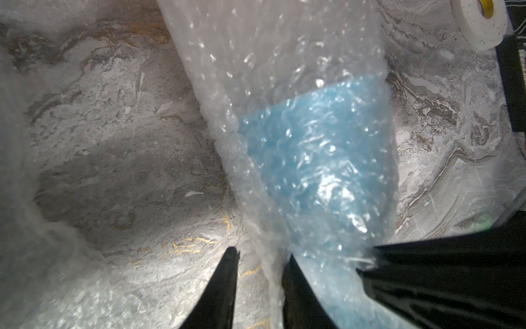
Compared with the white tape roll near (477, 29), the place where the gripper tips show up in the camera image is lower.
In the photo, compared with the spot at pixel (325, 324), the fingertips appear higher.
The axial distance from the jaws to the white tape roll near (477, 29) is 10.6 in.
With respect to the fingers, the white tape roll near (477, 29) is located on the right.
